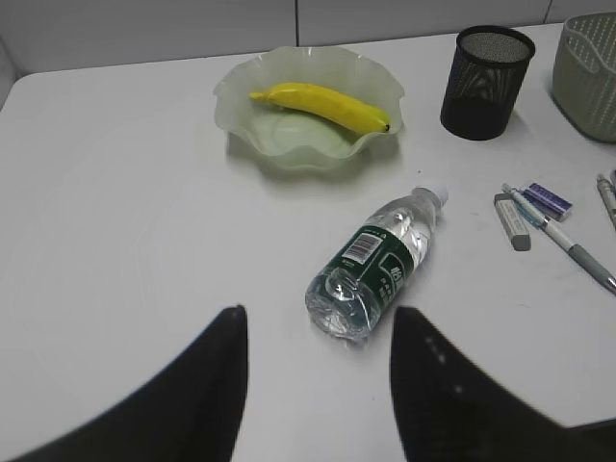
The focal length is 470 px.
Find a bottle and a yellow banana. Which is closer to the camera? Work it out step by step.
Bottle: at (349, 295), depth ≈ 35.0 cm
Yellow banana: at (343, 110), depth ≈ 53.0 cm
Compare the depths: 35.0 < 53.0
Closer to the camera: bottle
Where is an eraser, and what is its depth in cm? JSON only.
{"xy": [505, 207], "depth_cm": 47.1}
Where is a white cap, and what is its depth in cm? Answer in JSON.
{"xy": [437, 188], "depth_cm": 44.9}
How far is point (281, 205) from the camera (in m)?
0.487
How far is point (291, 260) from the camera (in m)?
0.439
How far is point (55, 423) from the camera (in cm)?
34.3
